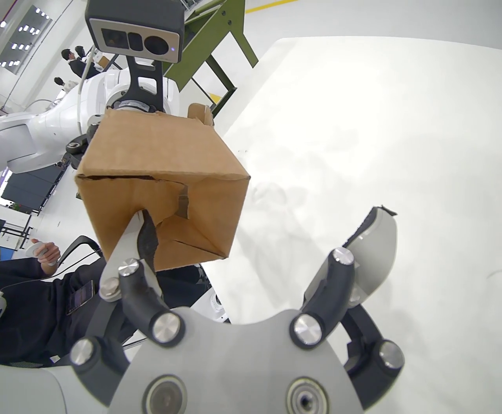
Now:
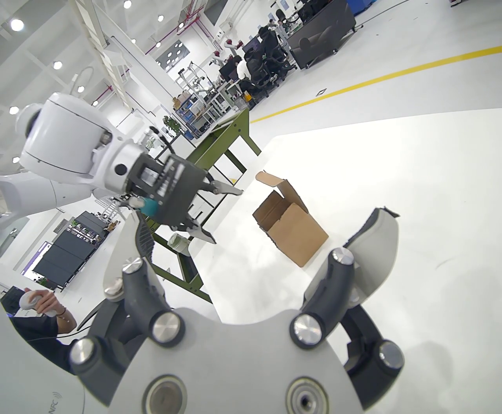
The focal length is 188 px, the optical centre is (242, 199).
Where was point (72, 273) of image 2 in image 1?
[45, 197]
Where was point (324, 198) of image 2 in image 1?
[351, 151]
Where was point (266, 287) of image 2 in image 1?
[265, 256]
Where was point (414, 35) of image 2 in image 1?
out of view
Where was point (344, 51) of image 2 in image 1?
out of view
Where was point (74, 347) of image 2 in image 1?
on the gripper
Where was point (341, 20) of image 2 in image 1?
out of view
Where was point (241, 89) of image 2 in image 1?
out of view
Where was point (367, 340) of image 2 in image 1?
on the gripper
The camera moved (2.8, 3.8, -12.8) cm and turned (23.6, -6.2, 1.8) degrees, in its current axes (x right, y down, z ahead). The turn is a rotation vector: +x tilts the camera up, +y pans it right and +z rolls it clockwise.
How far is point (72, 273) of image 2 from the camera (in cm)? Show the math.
Match in image 1: (45, 197)
Lens distortion: too large to triangulate
Depth ≈ 453.2 cm
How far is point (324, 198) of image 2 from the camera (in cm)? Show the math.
Match in image 1: (351, 151)
Lens distortion: too large to triangulate
Depth ≈ 41.3 cm
